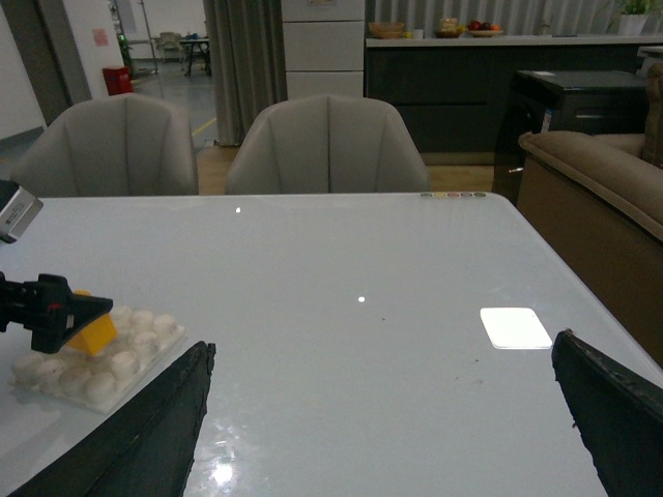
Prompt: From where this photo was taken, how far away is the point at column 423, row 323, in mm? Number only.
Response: 518

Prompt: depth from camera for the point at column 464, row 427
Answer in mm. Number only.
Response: 384

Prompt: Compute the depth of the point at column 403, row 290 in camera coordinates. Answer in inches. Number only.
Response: 23.0

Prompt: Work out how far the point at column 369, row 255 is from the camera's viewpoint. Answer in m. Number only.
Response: 0.673

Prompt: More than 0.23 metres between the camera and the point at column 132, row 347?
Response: yes

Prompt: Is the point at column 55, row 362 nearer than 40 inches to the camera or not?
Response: yes

